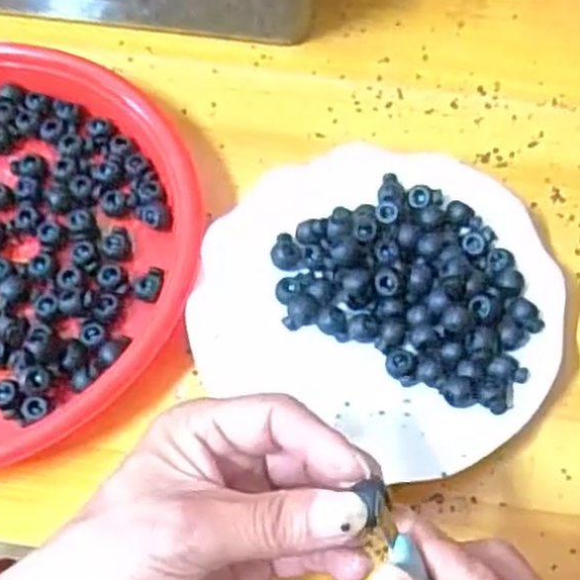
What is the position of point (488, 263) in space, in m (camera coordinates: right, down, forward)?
(0.102, -0.014, 0.391)

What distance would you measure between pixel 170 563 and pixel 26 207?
252 millimetres

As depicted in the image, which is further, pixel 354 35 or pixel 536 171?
pixel 354 35

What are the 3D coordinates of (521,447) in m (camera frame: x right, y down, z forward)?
(0.116, 0.078, 0.370)

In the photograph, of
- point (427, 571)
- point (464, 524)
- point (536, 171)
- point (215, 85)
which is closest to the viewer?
point (427, 571)

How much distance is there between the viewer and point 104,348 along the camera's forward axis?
0.396m

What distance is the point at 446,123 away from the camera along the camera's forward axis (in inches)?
18.30

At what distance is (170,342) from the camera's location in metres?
0.388

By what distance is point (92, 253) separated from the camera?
0.423 meters

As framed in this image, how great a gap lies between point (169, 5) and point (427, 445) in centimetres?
31.3

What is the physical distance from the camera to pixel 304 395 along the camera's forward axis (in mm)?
385

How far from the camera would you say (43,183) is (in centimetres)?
44.6

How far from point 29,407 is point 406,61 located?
0.994ft

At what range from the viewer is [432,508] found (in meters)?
0.359

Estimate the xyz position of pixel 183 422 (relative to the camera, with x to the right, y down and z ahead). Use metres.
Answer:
(-0.039, 0.050, 0.287)

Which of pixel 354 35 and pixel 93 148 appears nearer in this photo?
pixel 93 148

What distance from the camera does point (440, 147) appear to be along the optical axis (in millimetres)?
457

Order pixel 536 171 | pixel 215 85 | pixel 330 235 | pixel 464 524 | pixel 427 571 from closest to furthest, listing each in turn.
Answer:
pixel 427 571 → pixel 464 524 → pixel 330 235 → pixel 536 171 → pixel 215 85

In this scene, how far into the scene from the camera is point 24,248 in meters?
0.427

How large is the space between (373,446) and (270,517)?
0.116 metres

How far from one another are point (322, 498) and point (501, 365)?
0.463 ft

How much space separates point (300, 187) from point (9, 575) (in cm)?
24.1

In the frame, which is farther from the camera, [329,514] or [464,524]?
[464,524]
